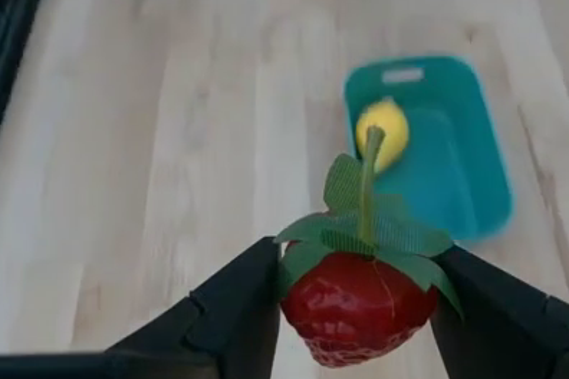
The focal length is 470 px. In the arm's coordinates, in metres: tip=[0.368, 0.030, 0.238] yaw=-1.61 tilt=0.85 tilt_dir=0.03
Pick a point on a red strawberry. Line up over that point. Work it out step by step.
Red strawberry: at (352, 306)
Going straight down, the gripper lands at: (357, 261)
Gap right in the picture ≈ -0.001 m
Gap up in the picture ≈ -0.016 m
Picture right, in the arm's axes = (cos(yaw), sin(yaw)) = (cos(-1.61), sin(-1.61)) = (-0.039, -0.999)
Picture up, in the arm's axes = (-sin(yaw), cos(yaw)) = (0.999, -0.039)
Move = gap right × picture right + gap up × picture up = -0.001 × (-0.039, -0.999) + (-0.016) × (0.999, -0.039) = (-0.016, 0.002) m
New position = tip + move = (0.368, 0.030) + (-0.016, 0.002) = (0.352, 0.032) m
Length of the move = √((-0.016)² + 0.002²) = 0.016 m
Lined up before moving (within 0.02 m)? 0.016 < 0.02, so yes
